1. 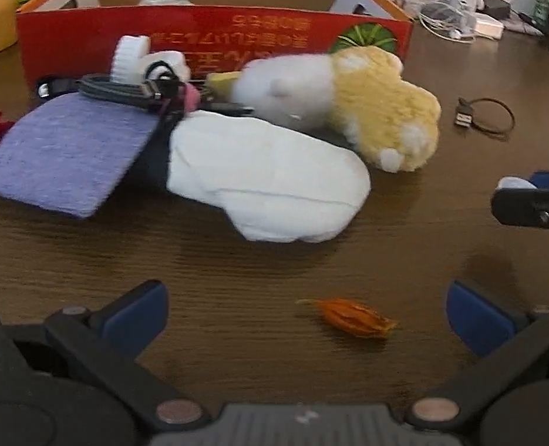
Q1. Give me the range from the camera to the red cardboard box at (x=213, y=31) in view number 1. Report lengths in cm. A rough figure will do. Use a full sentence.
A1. From the lens, the red cardboard box at (x=213, y=31) in view number 1 is about 31 cm away.

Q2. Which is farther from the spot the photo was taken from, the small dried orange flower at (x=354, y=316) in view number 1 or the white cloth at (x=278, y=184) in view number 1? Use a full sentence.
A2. Measured from the camera, the farther of the small dried orange flower at (x=354, y=316) in view number 1 and the white cloth at (x=278, y=184) in view number 1 is the white cloth.

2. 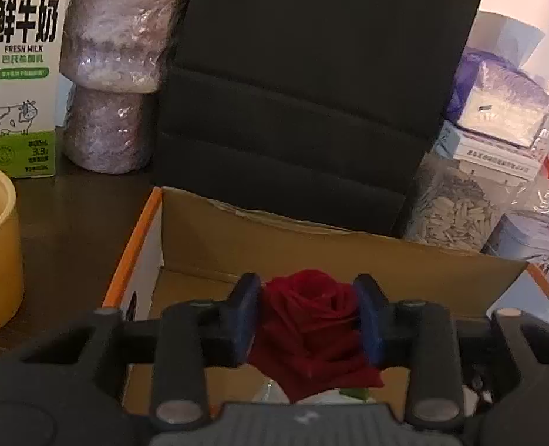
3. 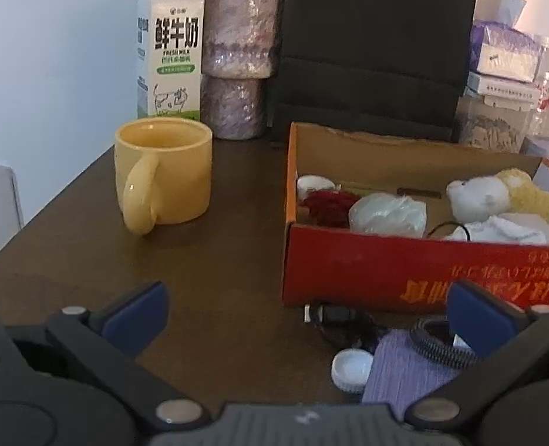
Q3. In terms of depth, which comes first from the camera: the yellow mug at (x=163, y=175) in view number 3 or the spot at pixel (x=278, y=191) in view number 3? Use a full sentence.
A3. When the yellow mug at (x=163, y=175) in view number 3 and the spot at pixel (x=278, y=191) in view number 3 are compared by distance to the camera, the closer is the yellow mug at (x=163, y=175) in view number 3.

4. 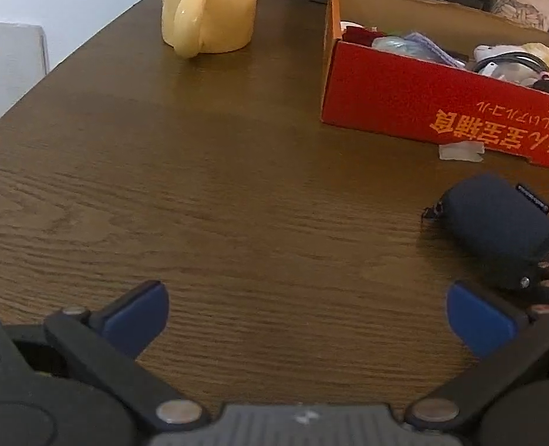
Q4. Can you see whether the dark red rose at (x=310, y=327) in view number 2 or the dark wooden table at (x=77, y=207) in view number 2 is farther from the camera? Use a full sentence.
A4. Between the dark red rose at (x=310, y=327) in view number 2 and the dark wooden table at (x=77, y=207) in view number 2, the one lying at greater depth is the dark wooden table.

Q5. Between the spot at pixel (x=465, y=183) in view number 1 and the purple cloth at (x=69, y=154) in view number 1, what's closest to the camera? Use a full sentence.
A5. Weighing the spot at pixel (x=465, y=183) in view number 1 against the purple cloth at (x=69, y=154) in view number 1 for camera distance, the nearer is the purple cloth at (x=69, y=154) in view number 1.

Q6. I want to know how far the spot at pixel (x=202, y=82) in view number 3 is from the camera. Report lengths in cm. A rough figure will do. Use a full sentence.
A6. The spot at pixel (x=202, y=82) in view number 3 lies at roughly 61 cm from the camera.

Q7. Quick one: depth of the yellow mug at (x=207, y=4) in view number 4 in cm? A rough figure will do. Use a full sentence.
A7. The camera sees the yellow mug at (x=207, y=4) in view number 4 at a depth of 36 cm.

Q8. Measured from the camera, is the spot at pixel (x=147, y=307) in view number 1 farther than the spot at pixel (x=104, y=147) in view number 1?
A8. No.

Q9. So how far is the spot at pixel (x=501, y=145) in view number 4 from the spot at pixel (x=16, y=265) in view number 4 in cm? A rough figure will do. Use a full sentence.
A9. The distance from the spot at pixel (x=501, y=145) in view number 4 to the spot at pixel (x=16, y=265) in view number 4 is 36 cm.

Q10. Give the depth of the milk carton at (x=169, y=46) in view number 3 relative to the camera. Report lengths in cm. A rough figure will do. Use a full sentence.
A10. Along the camera's viewing axis, the milk carton at (x=169, y=46) in view number 3 is 51 cm out.

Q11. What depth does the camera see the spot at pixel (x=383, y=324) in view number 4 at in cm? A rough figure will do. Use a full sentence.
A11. Seen from the camera, the spot at pixel (x=383, y=324) in view number 4 lies at a depth of 22 cm.

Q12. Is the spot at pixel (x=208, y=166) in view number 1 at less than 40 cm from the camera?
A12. Yes.

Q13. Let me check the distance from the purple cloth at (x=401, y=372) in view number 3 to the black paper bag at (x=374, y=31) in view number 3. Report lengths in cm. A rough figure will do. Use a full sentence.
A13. Taking depth into account, the purple cloth at (x=401, y=372) in view number 3 and the black paper bag at (x=374, y=31) in view number 3 are 46 cm apart.

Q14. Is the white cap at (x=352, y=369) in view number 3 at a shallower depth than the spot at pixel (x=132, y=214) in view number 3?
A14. Yes.

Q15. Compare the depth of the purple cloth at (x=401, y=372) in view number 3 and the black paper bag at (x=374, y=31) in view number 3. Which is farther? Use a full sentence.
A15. Of the purple cloth at (x=401, y=372) in view number 3 and the black paper bag at (x=374, y=31) in view number 3, the one sitting further away is the black paper bag.

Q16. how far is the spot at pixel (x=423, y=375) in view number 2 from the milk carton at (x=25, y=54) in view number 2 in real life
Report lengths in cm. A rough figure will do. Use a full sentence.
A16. The milk carton at (x=25, y=54) in view number 2 and the spot at pixel (x=423, y=375) in view number 2 are 39 cm apart.

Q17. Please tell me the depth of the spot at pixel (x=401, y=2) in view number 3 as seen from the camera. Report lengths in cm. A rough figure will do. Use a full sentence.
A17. The picture puts the spot at pixel (x=401, y=2) in view number 3 at a depth of 51 cm.

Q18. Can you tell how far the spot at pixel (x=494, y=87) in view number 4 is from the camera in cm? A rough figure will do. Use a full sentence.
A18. The camera is separated from the spot at pixel (x=494, y=87) in view number 4 by 29 cm.

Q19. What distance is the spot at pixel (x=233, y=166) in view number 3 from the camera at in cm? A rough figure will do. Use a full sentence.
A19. As far as I can tell, the spot at pixel (x=233, y=166) in view number 3 is 54 cm from the camera.

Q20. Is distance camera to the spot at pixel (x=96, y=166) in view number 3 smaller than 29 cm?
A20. No.

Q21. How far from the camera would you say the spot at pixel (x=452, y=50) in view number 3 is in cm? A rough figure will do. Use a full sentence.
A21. Measured from the camera, the spot at pixel (x=452, y=50) in view number 3 is 53 cm away.

